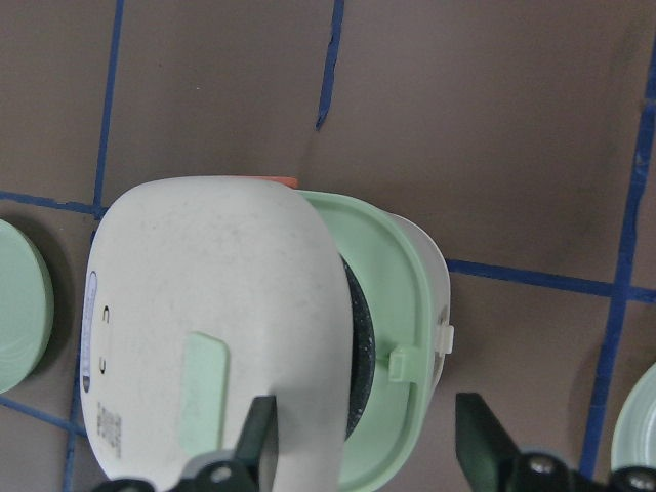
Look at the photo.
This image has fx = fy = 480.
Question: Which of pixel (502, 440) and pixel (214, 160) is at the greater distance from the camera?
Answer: Pixel (214, 160) lies farther out.

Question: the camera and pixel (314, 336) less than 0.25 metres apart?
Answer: Yep

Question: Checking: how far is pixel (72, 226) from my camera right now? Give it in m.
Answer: Close to 0.520 metres.

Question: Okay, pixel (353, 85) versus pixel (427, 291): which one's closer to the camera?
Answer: I'd say pixel (427, 291).

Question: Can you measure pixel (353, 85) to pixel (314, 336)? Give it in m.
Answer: It comes to 0.306 metres.

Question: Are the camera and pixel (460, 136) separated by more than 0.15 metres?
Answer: Yep

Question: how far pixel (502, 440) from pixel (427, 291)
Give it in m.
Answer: Somewhere around 0.108 metres.

